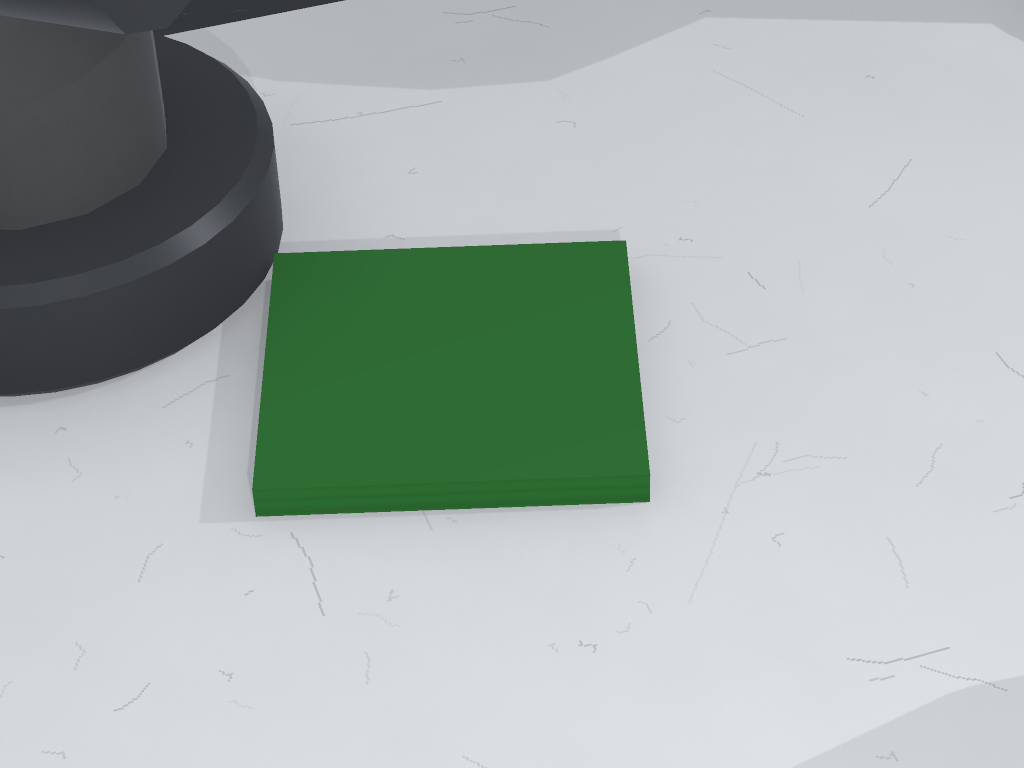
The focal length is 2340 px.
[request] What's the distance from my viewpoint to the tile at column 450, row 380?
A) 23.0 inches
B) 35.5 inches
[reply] A)
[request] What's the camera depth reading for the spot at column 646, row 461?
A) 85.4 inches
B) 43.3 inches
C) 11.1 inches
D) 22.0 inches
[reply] D)
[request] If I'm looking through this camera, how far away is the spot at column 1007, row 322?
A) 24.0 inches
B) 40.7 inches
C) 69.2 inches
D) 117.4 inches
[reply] A)
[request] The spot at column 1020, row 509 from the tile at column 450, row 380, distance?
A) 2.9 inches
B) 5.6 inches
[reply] B)
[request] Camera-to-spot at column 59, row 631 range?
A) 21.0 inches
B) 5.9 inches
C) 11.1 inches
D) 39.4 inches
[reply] A)
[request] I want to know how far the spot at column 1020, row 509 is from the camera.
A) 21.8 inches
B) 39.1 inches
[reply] A)
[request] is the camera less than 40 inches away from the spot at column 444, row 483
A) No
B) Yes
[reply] B)
